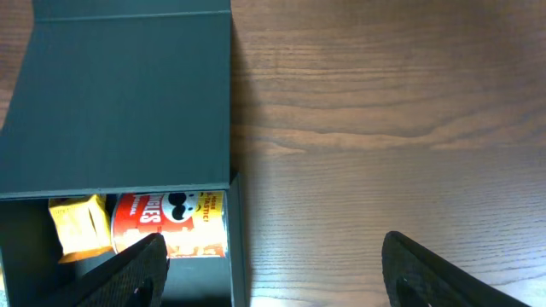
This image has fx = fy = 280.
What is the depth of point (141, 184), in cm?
22.0
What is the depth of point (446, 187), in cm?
31.1
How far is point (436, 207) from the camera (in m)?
0.313
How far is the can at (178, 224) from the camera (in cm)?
24.0
